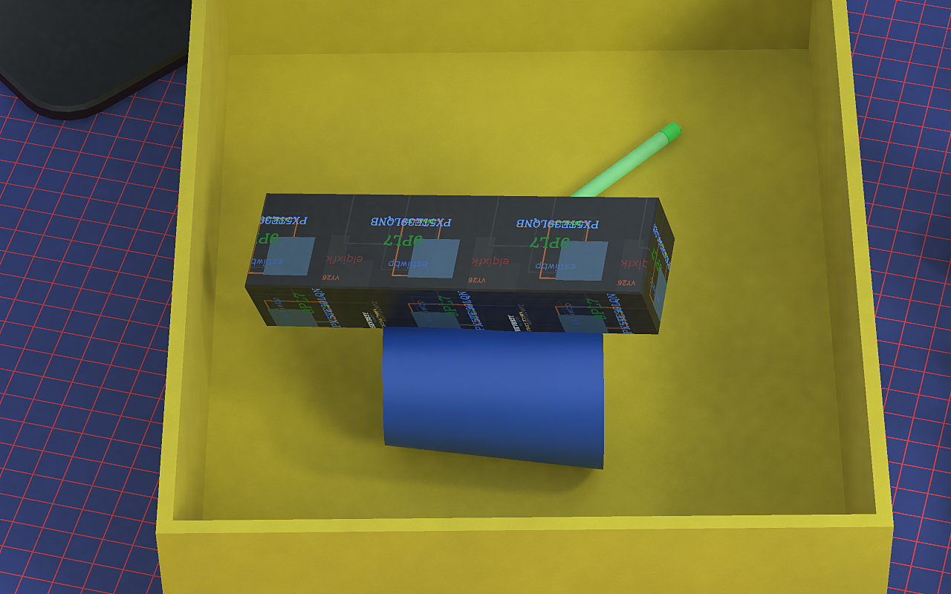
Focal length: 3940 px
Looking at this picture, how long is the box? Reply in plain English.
In the real world, the longest dimension of the box is about 0.2m.
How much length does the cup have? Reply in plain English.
The physical length of the cup comes to roughly 0.1m.
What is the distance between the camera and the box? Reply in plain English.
Along the camera's viewing axis, the box is 1.7m out.
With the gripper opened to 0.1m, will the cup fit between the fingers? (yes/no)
Yes.
